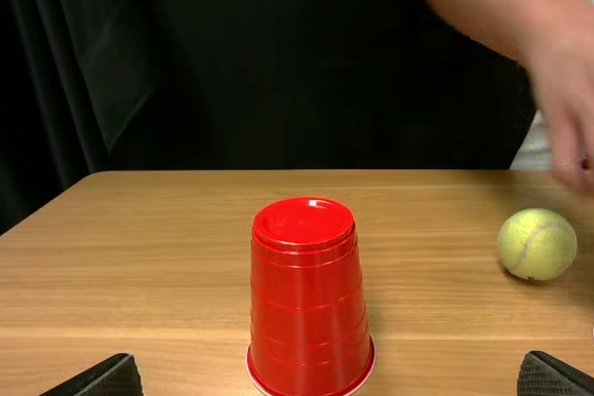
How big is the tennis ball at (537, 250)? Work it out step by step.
Real size: about 6.6 cm
Edge pixels: (537, 208), (537, 281)
Apparent size = 281 - 208 = 73 px
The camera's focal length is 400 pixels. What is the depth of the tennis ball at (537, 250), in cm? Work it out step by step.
Distance = focal length * real size / apparent size = 400 * 6.6 / 73 = 36.2 cm
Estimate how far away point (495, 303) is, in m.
0.345
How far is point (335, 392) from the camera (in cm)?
26.3
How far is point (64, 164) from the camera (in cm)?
68.3
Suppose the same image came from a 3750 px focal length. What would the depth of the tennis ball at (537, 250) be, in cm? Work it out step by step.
Distance = focal length * real size / apparent size = 3750 * 6.6 / 73 = 339.0 cm
